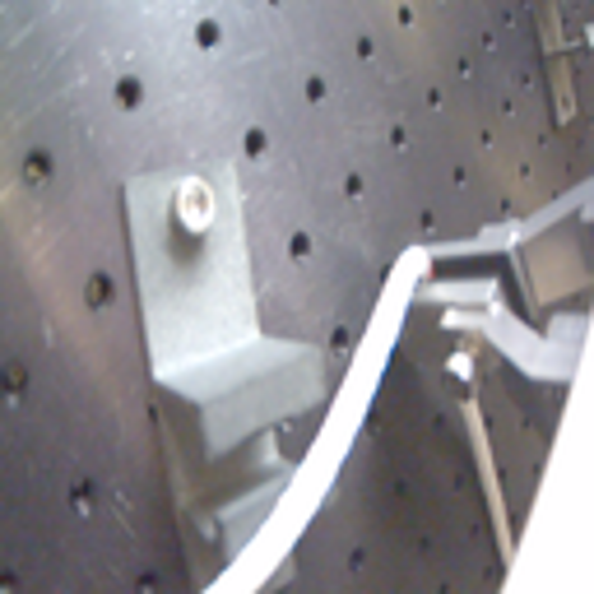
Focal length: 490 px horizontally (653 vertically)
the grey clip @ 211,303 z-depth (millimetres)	113
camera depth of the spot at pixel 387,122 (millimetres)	151
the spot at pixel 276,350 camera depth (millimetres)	105
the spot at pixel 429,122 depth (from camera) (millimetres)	163
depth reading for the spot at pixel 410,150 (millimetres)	157
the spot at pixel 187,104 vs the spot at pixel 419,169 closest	spot at pixel 187,104
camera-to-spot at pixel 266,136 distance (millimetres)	124
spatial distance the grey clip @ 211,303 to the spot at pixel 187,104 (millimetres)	36
